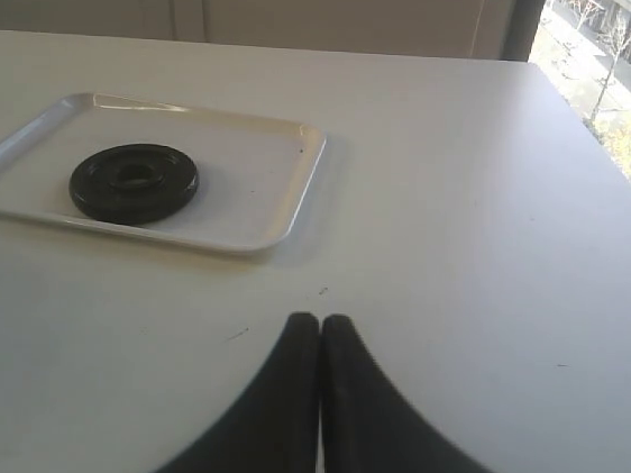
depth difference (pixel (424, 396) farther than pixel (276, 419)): 21.3 centimetres.
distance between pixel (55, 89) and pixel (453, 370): 46.2 centimetres.
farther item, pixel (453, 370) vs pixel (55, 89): Pixel (55, 89).
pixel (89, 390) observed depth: 28.3 centimetres.
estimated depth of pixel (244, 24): 102.9 centimetres.
